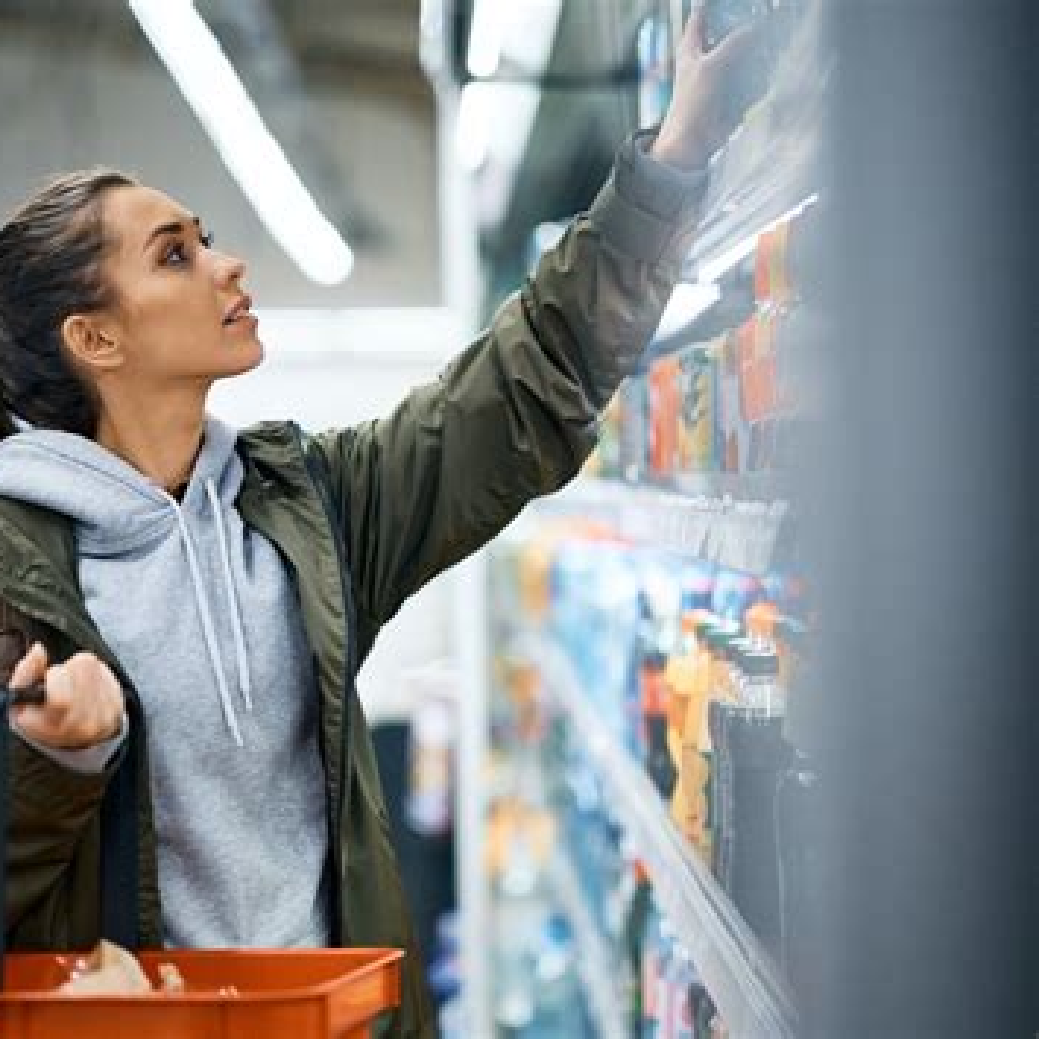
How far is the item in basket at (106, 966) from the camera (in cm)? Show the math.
Endpoints: (59, 987), (153, 987)
Physical span: about 7.7 cm
Apparent span = 153 - 59 = 94 px
Focal length: about 2430 px
Depth = focal length * physical span / apparent span = 2430 * 7.7 / 94 = 199.1 cm
